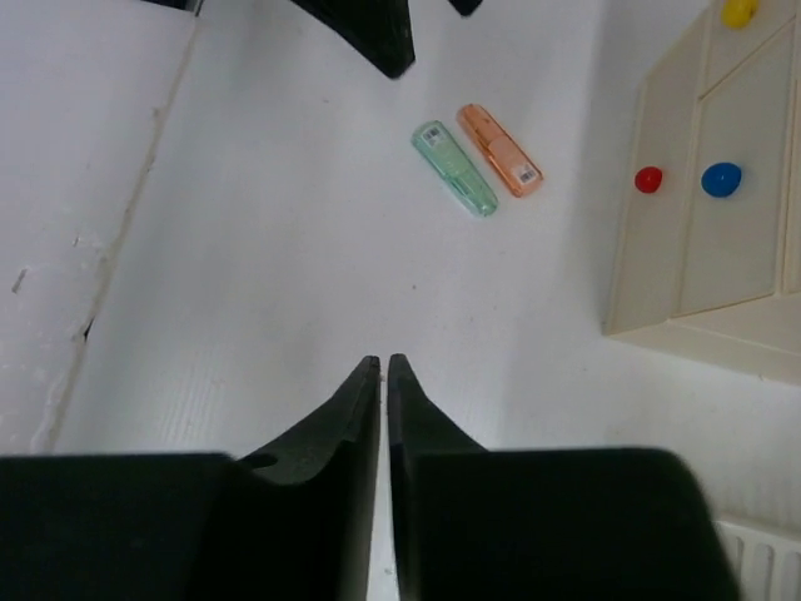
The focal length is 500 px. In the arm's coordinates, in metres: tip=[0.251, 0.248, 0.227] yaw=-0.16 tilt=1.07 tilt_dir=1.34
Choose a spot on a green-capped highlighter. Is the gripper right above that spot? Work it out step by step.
Green-capped highlighter: at (434, 143)
Spot straight below the gripper: (361, 388)
Error right in the image ≈ 0.054 m
Error up in the image ≈ 0.182 m
Image right, in the arm's axes = (cos(yaw), sin(yaw)) = (cos(-0.16), sin(-0.16)) = (0.987, -0.159)
Image up, in the arm's axes = (-sin(yaw), cos(yaw)) = (0.159, 0.987)
Move = error right × image right + error up × image up = 0.054 × (0.987, -0.159) + 0.182 × (0.159, 0.987) = (0.082, 0.171) m
Goal = tip + move = (0.251, 0.248) + (0.082, 0.171) = (0.333, 0.419) m
Distance to move = √(0.082² + 0.171²) = 0.190 m
Lined up (within 0.02 m)? 0.190 ≥ 0.02, so no
